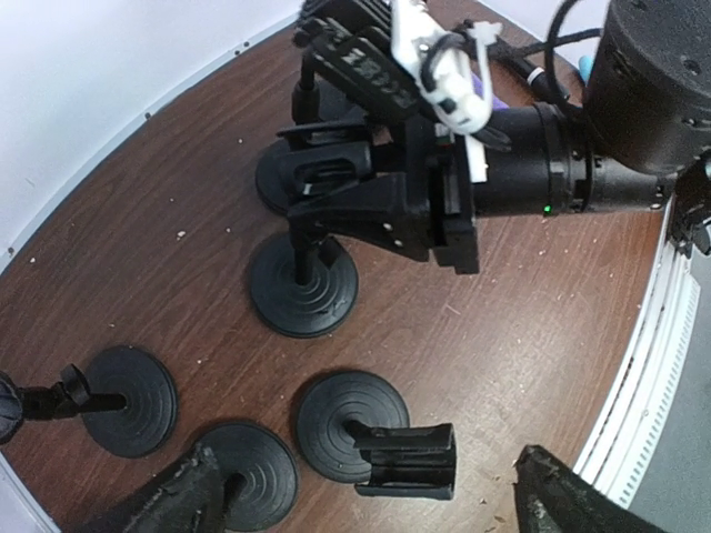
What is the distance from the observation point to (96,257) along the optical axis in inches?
13.99

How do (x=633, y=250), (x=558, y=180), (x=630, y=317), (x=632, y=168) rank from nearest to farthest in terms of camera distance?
1. (x=632, y=168)
2. (x=558, y=180)
3. (x=630, y=317)
4. (x=633, y=250)

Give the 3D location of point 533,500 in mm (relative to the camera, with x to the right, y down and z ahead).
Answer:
(44, 59, 80)

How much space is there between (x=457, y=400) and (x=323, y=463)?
151 millimetres

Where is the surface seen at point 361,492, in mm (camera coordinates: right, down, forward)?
(-2, 110, 171)

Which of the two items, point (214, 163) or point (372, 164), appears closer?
point (372, 164)

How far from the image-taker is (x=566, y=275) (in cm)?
43.7

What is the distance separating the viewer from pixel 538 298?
420 millimetres

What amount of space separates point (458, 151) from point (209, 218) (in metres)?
0.319

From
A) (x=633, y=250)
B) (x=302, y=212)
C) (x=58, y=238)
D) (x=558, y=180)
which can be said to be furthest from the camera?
(x=633, y=250)

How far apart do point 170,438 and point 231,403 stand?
76 mm

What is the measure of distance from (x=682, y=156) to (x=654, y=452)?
0.496m

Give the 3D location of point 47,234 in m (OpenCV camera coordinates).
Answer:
(-0.400, -0.054, 0.352)

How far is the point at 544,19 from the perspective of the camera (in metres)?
0.610

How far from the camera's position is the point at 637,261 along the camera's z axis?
1.535ft

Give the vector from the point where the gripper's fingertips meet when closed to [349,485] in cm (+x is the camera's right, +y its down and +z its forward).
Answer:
(-1.7, 15.0, 23.5)

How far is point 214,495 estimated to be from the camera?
0.090 metres

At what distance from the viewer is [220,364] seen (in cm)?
34.6

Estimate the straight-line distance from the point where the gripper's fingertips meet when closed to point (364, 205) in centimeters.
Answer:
11.7

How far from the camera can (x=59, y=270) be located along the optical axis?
13.50 inches

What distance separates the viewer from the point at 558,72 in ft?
1.917

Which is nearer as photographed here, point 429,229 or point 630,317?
point 429,229

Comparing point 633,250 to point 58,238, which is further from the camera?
point 633,250

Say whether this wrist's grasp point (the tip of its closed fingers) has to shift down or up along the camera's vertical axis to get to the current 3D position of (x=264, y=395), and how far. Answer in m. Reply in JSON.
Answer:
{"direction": "down", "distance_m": 0.062}

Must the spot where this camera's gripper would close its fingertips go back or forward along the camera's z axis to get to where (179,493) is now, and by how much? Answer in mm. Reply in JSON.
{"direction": "back", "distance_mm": 23}

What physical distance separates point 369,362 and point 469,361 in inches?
4.27

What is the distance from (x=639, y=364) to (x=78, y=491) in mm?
710
